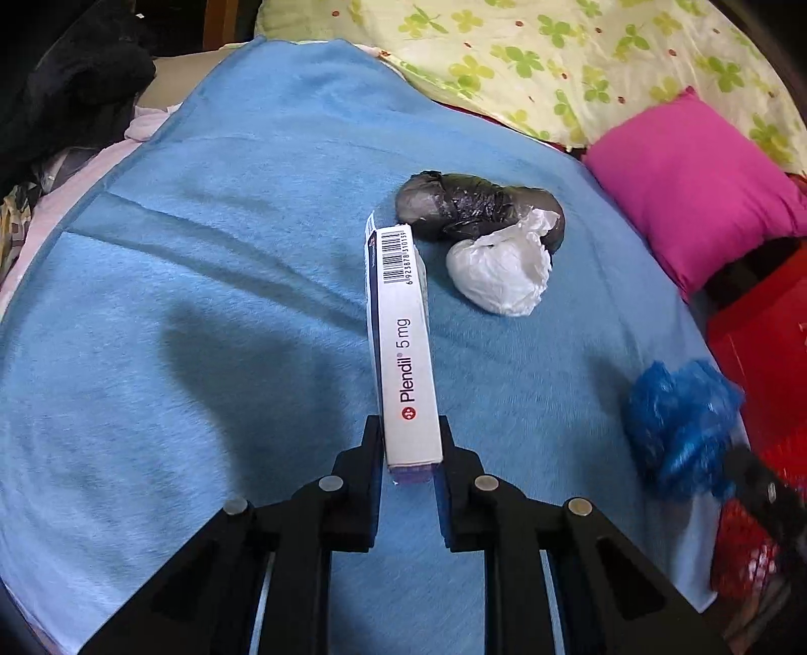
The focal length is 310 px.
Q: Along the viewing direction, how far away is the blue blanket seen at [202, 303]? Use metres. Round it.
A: 0.14
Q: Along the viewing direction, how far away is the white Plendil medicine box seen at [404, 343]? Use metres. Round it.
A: 0.10
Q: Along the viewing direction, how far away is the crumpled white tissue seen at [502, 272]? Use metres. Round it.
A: 0.15
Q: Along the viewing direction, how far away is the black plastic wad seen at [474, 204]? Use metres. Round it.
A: 0.17
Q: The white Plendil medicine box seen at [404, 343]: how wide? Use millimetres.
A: 18
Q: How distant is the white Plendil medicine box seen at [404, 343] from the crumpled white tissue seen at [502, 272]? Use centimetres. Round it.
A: 8
